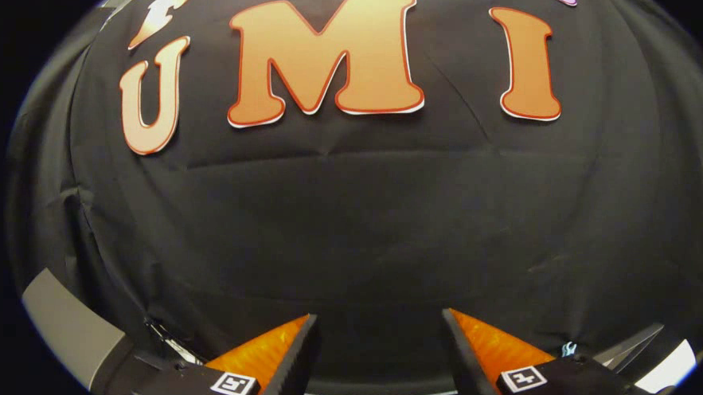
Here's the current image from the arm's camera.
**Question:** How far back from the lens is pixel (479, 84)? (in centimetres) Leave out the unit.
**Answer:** 39.8

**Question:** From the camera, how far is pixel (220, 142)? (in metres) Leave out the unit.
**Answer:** 0.472

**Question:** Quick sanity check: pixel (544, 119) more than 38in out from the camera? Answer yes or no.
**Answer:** no

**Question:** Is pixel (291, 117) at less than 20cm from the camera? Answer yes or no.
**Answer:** no

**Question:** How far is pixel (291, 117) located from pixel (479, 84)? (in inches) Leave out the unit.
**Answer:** 14.2

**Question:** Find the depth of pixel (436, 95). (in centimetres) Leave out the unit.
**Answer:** 41.4

